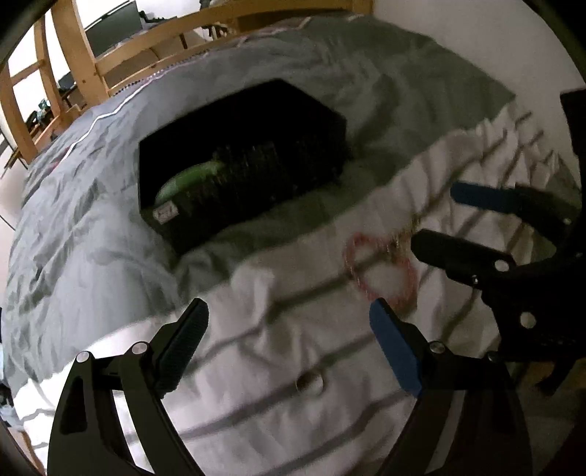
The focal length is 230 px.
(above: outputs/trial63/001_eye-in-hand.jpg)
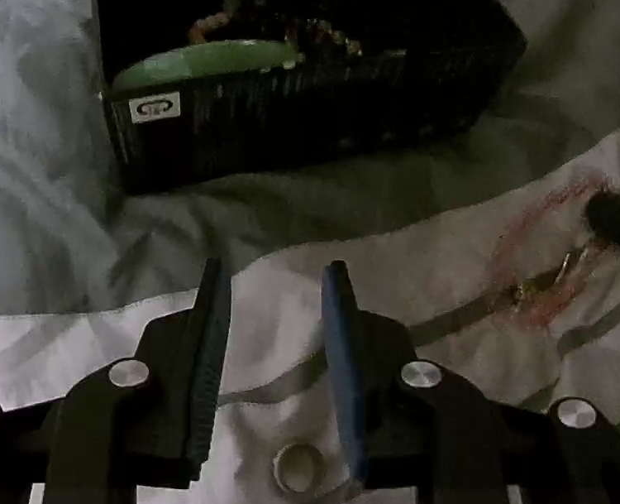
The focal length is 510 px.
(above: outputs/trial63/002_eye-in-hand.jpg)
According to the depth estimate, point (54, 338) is 6 in from the camera.
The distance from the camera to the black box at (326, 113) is 7 in.
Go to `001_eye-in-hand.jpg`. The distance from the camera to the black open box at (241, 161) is 6 in.
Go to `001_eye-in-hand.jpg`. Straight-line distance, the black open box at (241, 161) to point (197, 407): 7 in.
